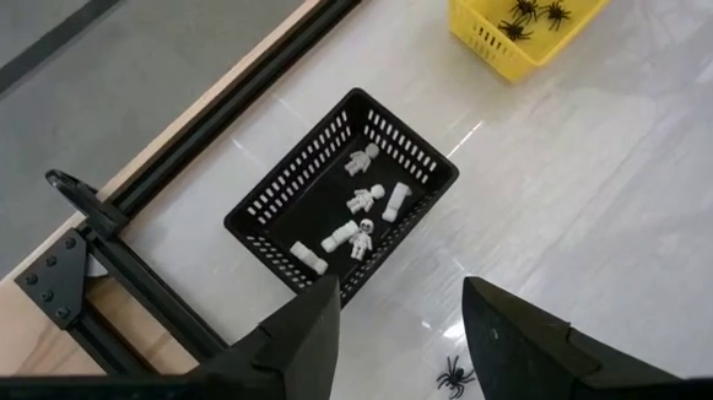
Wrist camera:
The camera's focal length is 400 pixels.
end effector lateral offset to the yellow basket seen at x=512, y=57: right 11.9cm
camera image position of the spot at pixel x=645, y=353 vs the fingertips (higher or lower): lower
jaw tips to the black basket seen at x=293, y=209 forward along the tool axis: 24.1cm
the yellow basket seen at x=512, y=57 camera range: 35.2cm
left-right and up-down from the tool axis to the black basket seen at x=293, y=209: left 7.6cm / down 5.3cm
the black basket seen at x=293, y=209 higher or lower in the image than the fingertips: higher
